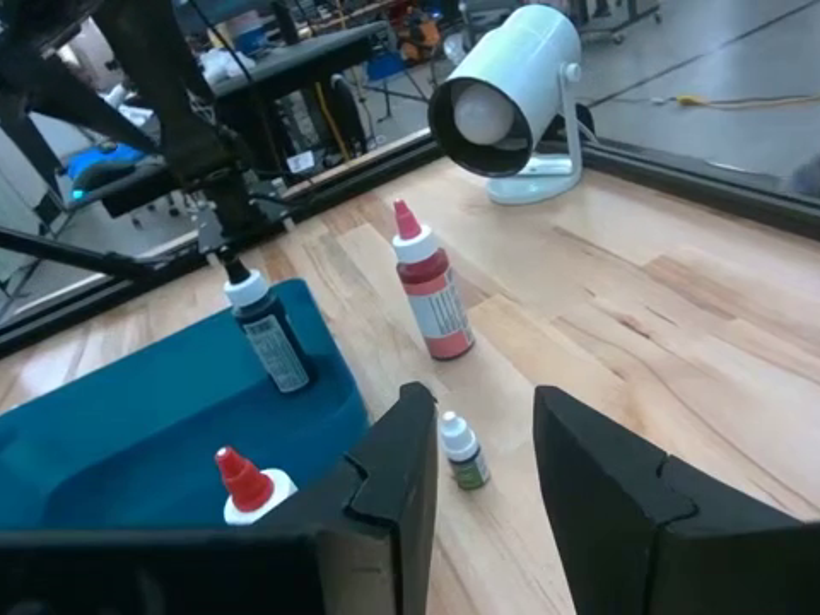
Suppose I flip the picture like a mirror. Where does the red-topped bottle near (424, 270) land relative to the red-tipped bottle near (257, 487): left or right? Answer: left
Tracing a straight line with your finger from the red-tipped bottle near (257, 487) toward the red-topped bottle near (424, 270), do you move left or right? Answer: right
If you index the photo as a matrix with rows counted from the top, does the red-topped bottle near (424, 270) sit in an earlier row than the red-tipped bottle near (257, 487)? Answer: yes
